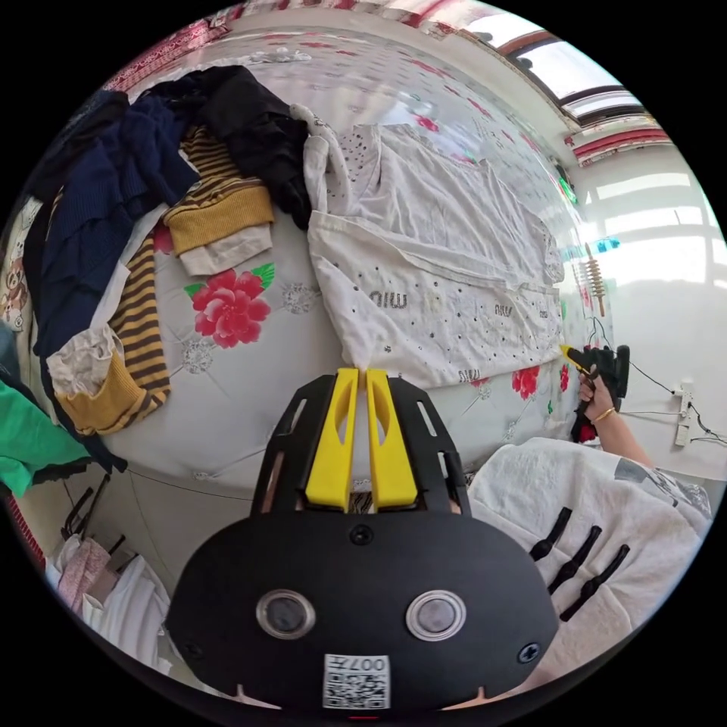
[request] What's the depth of point (436, 276) in this frame?
[reply] 28.2 cm
[request] How much distance separates the camera from the studded white cotton t-shirt at (432, 257)?
[reply] 27.5 cm
[request] Find the real distance, not the image one, between point (452, 343) and point (436, 276).
[reply] 10.0 cm
